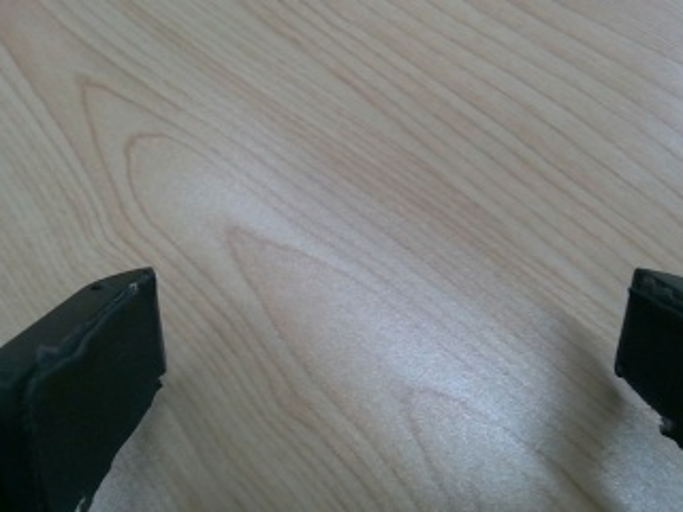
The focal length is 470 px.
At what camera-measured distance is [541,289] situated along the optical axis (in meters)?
0.11

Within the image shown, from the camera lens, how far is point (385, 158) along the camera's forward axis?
0.13 metres

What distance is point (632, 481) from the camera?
3.58 inches

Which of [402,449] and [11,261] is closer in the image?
[402,449]

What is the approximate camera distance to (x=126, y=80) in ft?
0.46

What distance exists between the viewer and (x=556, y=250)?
113 mm

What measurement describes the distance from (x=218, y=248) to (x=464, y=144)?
71 millimetres

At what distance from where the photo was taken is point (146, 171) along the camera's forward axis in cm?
12.5

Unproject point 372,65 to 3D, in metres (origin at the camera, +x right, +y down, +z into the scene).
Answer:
(0.010, -0.058, 0.141)

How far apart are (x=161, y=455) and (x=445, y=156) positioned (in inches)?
3.88

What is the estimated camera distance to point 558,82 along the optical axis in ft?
0.45

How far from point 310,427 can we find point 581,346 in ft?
0.20

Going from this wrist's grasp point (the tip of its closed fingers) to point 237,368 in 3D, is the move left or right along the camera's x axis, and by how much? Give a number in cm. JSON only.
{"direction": "left", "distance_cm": 3.3}

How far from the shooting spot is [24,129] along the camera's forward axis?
133mm

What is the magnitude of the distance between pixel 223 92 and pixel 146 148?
28 millimetres

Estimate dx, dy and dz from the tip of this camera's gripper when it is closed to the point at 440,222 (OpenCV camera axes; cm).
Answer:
(1.5, -1.5, 0.4)

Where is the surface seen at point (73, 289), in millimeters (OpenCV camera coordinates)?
(-64, 8, 111)

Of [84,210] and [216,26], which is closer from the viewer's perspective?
[84,210]

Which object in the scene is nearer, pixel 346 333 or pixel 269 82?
pixel 346 333

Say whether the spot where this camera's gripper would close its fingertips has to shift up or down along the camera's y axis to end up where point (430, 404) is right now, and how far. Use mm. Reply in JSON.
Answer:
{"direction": "down", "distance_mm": 25}

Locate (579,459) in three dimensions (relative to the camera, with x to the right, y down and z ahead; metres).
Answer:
(0.048, 0.041, 0.093)

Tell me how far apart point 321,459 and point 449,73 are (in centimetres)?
11.2

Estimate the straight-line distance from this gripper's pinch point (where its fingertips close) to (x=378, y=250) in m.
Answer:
0.008

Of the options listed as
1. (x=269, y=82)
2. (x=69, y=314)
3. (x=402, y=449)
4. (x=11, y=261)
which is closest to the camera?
(x=69, y=314)

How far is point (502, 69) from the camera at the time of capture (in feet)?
0.46

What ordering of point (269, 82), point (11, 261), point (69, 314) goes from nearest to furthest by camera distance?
point (69, 314), point (11, 261), point (269, 82)

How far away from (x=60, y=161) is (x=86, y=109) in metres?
0.02
